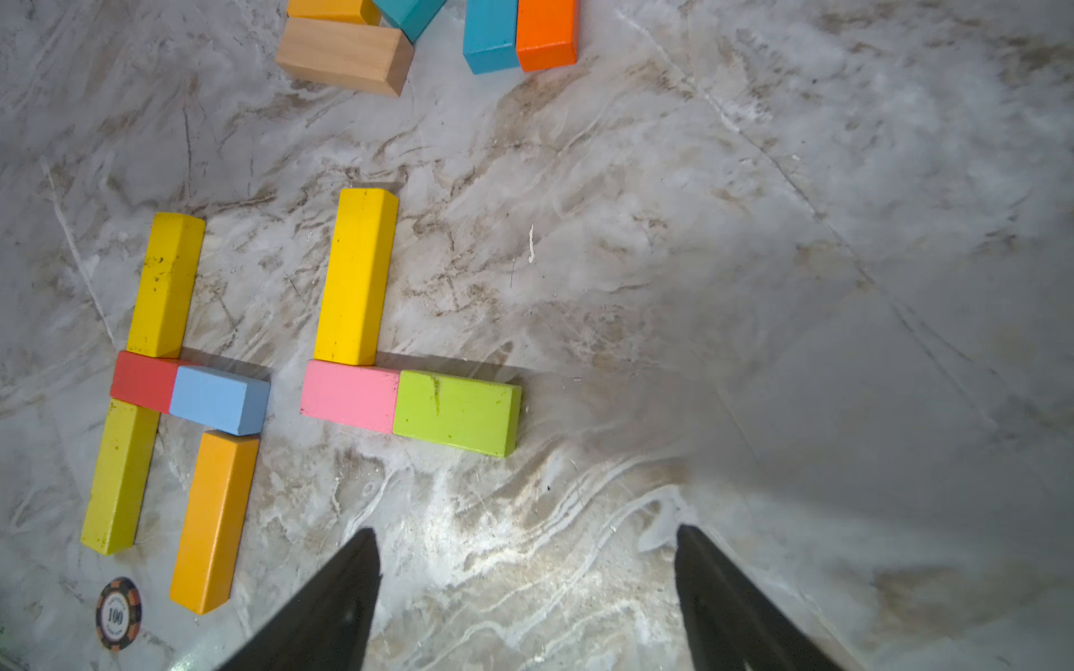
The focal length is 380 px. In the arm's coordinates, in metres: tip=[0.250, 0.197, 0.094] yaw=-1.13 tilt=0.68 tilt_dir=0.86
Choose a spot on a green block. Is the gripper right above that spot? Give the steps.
Green block: at (449, 411)
Spot straight below the gripper: (586, 479)
Error right in the image ≈ -0.061 m
Error up in the image ≈ 0.028 m
Image right, in the arm's axes = (cos(yaw), sin(yaw)) = (cos(-1.13), sin(-1.13)) = (0.427, -0.904)
Image up, in the arm's axes = (-sin(yaw), cos(yaw)) = (0.904, 0.427)
Move = error right × image right + error up × image up = -0.061 × (0.427, -0.904) + 0.028 × (0.904, 0.427) = (-0.001, 0.067) m
New position = tip + move = (0.250, 0.197) + (-0.001, 0.067) = (0.249, 0.264) m
Distance to move = √((-0.001)² + 0.067²) = 0.067 m
Lined up (within 0.02 m)? 0.067 ≥ 0.02, so no
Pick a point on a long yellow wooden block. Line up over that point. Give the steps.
Long yellow wooden block: at (165, 287)
Spot straight below the gripper: (586, 479)
Error right in the image ≈ -0.268 m
Error up in the image ≈ 0.097 m
Image right, in the arm's axes = (cos(yaw), sin(yaw)) = (cos(-1.13), sin(-1.13)) = (0.427, -0.904)
Image up, in the arm's axes = (-sin(yaw), cos(yaw)) = (0.904, 0.427)
Move = error right × image right + error up × image up = -0.268 × (0.427, -0.904) + 0.097 × (0.904, 0.427) = (-0.027, 0.284) m
New position = tip + move = (0.250, 0.197) + (-0.027, 0.284) = (0.223, 0.481) m
Distance to move = √((-0.027)² + 0.284²) = 0.285 m
Lined up already (within 0.02 m)? 0.285 ≥ 0.02, so no
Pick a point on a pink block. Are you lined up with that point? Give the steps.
Pink block: at (348, 395)
Spot straight below the gripper: (586, 479)
Error right in the image ≈ -0.119 m
Error up in the image ≈ 0.034 m
Image right, in the arm's axes = (cos(yaw), sin(yaw)) = (cos(-1.13), sin(-1.13)) = (0.427, -0.904)
Image up, in the arm's axes = (-sin(yaw), cos(yaw)) = (0.904, 0.427)
Move = error right × image right + error up × image up = -0.119 × (0.427, -0.904) + 0.034 × (0.904, 0.427) = (-0.020, 0.122) m
New position = tip + move = (0.250, 0.197) + (-0.020, 0.122) = (0.230, 0.319) m
Distance to move = √((-0.020)² + 0.122²) = 0.124 m
Lined up (within 0.02 m)? 0.124 ≥ 0.02, so no
